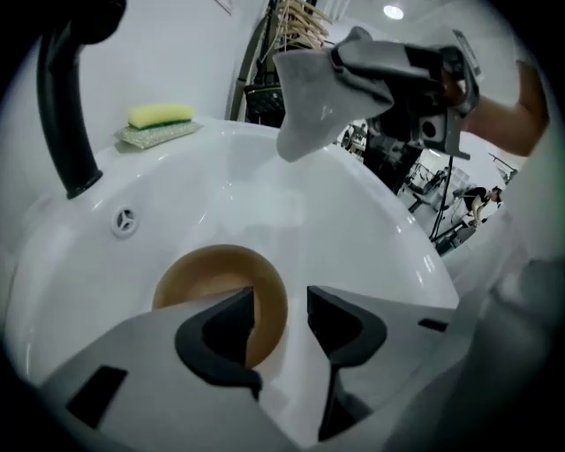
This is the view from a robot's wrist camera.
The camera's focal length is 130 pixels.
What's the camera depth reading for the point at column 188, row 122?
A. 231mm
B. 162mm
B
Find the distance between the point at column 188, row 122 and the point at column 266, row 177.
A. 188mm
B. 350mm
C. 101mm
A
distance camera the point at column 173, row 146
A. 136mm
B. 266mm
A
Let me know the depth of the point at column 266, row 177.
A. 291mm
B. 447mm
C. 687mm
A
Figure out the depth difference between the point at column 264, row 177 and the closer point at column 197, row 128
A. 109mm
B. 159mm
A
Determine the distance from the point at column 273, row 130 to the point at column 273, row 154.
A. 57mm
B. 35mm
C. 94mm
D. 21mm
C
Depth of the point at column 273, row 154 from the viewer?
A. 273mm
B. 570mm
A
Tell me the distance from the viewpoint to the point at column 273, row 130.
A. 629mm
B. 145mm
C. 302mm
C
